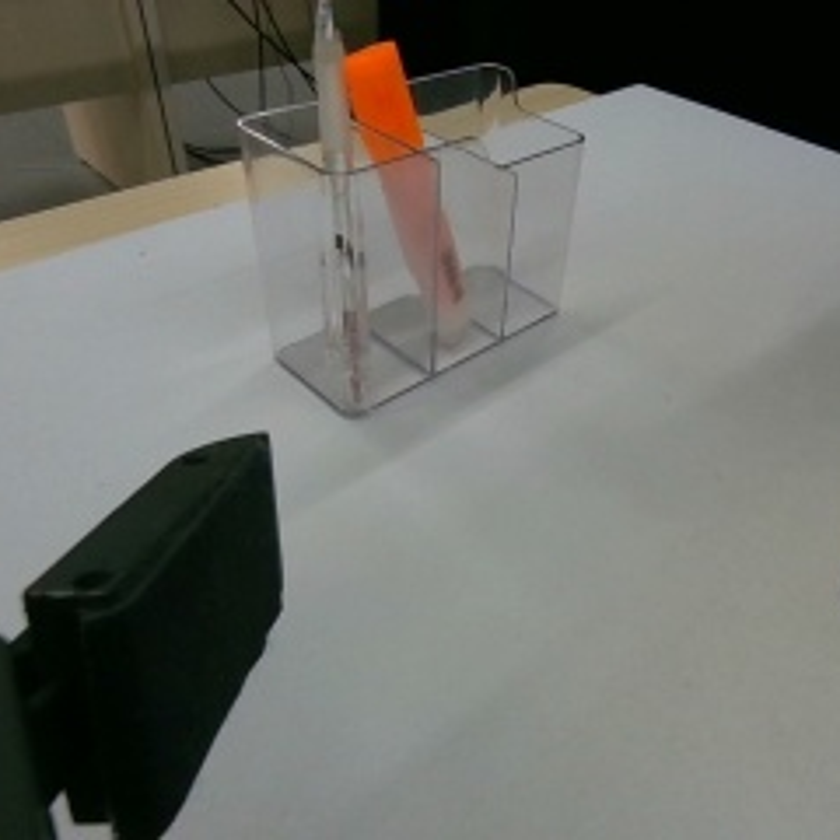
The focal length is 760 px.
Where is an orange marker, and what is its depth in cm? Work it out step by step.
Pixel: (379, 96)
Edge pixels: (364, 47), (457, 337)
Apparent size = sqrt((457 - 364)^2 + (337 - 47)^2) = 305 px
Real size ≈ 11.4 cm
Distance from the camera = focal length * real size / apparent size = 760 * 11.4 / 305 = 28.4 cm
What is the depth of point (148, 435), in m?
0.287
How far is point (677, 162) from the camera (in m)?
0.540
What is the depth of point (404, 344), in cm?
29.9
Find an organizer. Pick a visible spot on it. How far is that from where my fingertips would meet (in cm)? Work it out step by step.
Where the fingertips would meet: at (571, 470), depth ≈ 11.4 cm
Organizer: at (376, 232), depth ≈ 25.7 cm
Ahead = object depth - fingertip depth = 25.7 - 11.4 = 14.3 cm
Right of the fingertips ≈ -5.4 cm
Down from the fingertips ≈ -7.1 cm
Distance = sqrt(ahead^2 + right^2 + down^2) = sqrt(14.3^2 + (-5.4)^2 + (-7.1)^2) = 16.9 cm
